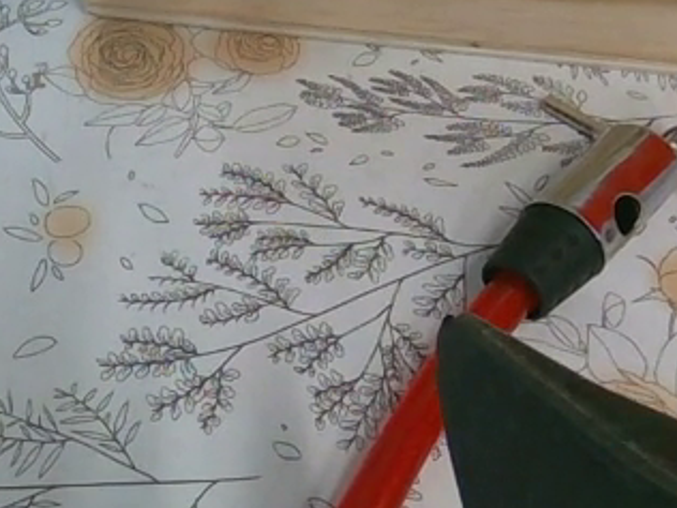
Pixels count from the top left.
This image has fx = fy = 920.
(1) What distance separates the spot at (18,97) from the camera?
Solution: Depth: 27 centimetres.
(2) Which is closer: the spot at (215,281), the spot at (622,481)?
Solution: It looks like the spot at (622,481) is nearer.
(3) Measure the straight-line distance from the spot at (41,11) to the spot at (444,401).
Solution: The distance is about 20 centimetres.
